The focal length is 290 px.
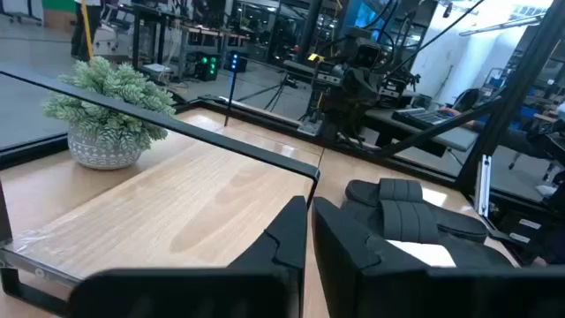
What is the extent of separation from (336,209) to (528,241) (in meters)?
0.884

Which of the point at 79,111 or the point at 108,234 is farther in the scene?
the point at 79,111

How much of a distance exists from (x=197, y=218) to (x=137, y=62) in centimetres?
500.4

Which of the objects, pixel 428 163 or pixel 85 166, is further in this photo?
pixel 428 163

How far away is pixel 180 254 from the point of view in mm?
246

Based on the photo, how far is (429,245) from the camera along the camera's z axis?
1.077ft

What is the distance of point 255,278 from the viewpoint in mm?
35

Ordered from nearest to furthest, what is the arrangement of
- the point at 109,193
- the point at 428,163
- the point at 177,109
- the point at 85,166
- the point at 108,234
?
the point at 108,234, the point at 109,193, the point at 85,166, the point at 177,109, the point at 428,163

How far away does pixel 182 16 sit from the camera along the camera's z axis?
14.734 ft

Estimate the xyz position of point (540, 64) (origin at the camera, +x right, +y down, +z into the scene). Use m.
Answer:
(0.543, -0.205, 0.600)

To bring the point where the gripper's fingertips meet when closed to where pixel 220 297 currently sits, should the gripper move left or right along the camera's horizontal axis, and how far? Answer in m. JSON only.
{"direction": "left", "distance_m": 0.018}

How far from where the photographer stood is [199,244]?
26.4cm

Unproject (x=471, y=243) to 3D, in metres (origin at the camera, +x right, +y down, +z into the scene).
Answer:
(0.270, 0.118, 0.409)

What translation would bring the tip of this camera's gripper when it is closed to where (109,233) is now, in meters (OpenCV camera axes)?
(-0.163, 0.044, 0.138)

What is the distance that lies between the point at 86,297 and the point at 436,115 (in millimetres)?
1321

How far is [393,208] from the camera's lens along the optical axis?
40.0 cm

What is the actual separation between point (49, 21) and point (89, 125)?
658.2 centimetres

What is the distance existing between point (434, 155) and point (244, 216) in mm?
864

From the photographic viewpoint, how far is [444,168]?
82.0 centimetres

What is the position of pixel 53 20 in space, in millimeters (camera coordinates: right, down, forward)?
(-4078, -2478, 4981)

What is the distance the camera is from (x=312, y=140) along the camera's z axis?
2.498ft

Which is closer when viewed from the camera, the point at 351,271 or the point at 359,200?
the point at 351,271

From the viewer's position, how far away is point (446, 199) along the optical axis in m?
0.651

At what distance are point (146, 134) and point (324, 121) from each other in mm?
484

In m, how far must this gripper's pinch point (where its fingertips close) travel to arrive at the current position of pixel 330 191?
0.426

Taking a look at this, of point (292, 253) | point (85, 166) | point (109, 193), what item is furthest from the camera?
point (85, 166)

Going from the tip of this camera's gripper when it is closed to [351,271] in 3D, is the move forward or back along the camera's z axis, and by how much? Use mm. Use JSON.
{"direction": "back", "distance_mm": 45}
